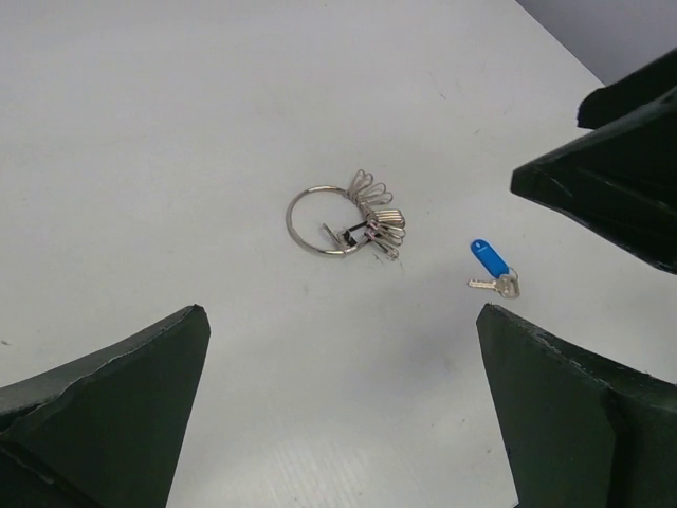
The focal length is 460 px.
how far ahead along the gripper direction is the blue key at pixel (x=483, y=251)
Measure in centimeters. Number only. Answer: 22.2
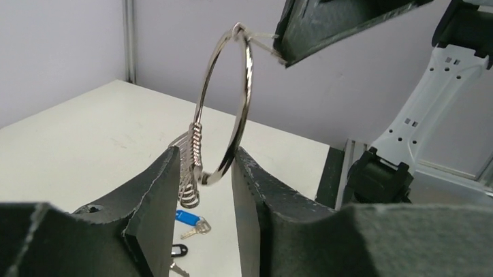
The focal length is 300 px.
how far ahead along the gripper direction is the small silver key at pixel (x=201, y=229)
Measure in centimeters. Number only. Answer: 8.7
